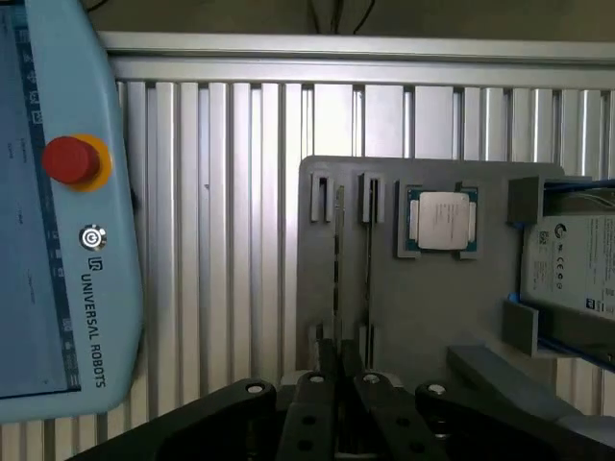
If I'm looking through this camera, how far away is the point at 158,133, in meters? 0.286 meters
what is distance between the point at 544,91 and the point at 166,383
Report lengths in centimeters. 37.7 centimeters
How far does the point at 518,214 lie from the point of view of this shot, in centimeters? 27.8 centimeters
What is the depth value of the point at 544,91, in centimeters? 29.8 centimeters
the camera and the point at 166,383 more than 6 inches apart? yes
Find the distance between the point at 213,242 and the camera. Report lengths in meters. 0.290 meters
